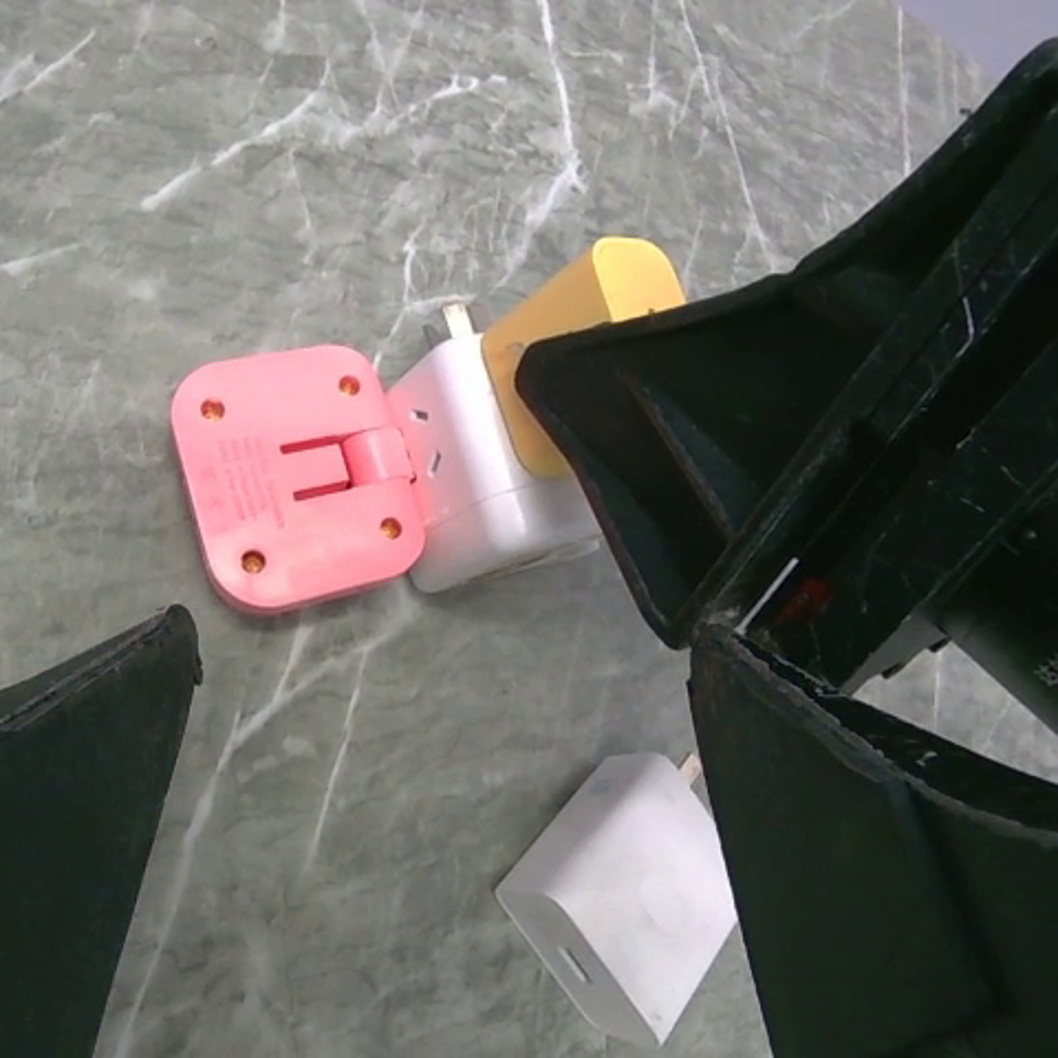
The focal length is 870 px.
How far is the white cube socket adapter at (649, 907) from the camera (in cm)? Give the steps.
Physical size ≈ 5.7 cm
Endpoints: (549, 824), (712, 960)
Size in the image = √((712 - 549)² + (960 - 824)²) = 212 px
Distance = focal length × physical size / size in the image = 870 × 5.7 / 212 = 23.4 cm
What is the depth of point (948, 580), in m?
0.124
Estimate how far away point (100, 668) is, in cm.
11.5
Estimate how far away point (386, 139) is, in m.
0.298
